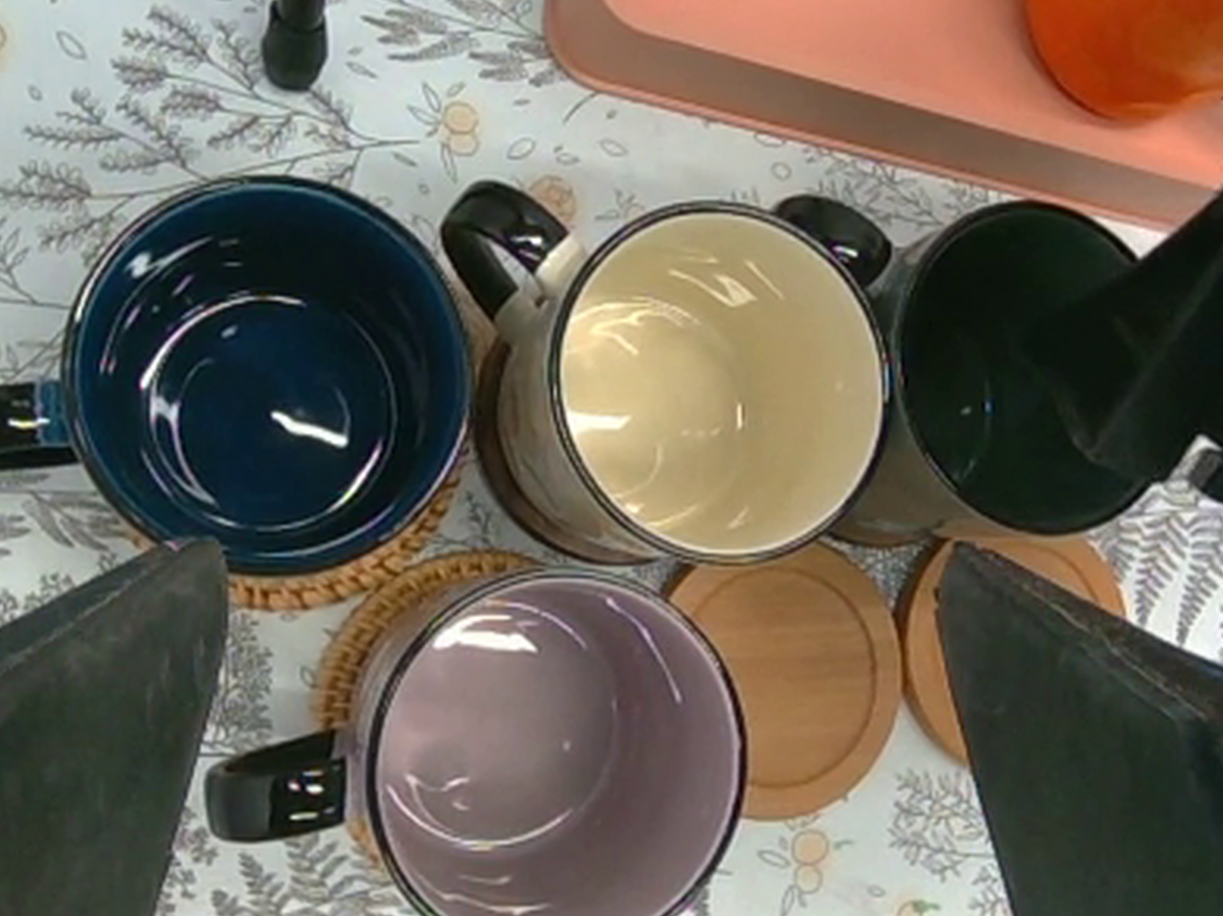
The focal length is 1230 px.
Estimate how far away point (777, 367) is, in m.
0.351
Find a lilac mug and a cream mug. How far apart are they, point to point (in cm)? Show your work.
Lilac mug: pixel (539, 745), depth ~ 35.6 cm
Cream mug: pixel (699, 370), depth ~ 38.0 cm
Offset in the image plane ~ 12.0 cm
Depth offset = 38.0 - 35.6 = 2.4 cm
Straight-line distance = sqrt(offset in the image plane**2 + depth offset**2) = sqrt(12.0**2 + 2.4**2) = 12.2 cm
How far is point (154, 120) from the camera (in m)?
0.358
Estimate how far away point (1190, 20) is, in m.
0.368
